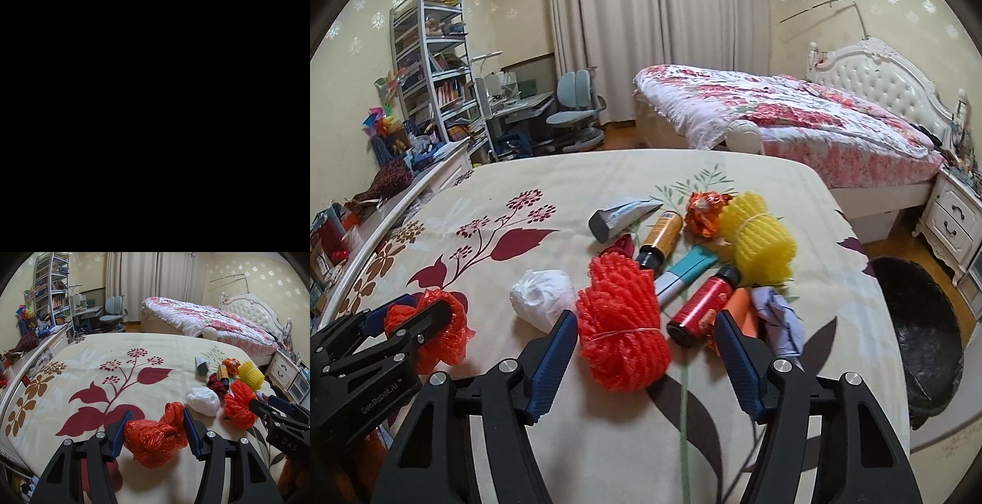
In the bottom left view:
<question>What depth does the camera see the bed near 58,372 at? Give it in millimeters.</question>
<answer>Somewhere near 247 millimeters.</answer>
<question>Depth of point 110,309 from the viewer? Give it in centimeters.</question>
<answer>Somewhere near 201.0 centimeters.</answer>
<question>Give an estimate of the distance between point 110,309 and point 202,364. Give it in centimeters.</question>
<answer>Somewhere around 252.9 centimeters.</answer>
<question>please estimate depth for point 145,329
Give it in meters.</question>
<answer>That's 2.008 meters.</answer>
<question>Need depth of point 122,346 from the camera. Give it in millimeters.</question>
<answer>About 356 millimeters.</answer>
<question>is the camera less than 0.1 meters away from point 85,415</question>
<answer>no</answer>
